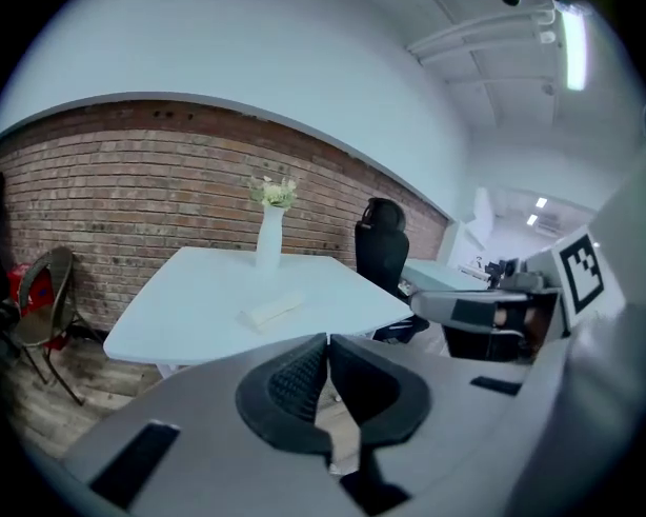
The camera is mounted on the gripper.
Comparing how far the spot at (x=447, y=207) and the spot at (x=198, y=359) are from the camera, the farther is the spot at (x=447, y=207).
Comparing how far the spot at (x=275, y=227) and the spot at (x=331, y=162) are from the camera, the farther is the spot at (x=331, y=162).
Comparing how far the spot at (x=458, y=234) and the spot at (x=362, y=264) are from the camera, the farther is the spot at (x=458, y=234).
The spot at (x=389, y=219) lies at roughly 765 mm from the camera.
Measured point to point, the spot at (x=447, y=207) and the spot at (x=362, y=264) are 1632 mm apart.
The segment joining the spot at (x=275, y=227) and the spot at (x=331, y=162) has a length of 682 mm.
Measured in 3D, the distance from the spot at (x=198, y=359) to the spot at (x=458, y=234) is 2966 mm.
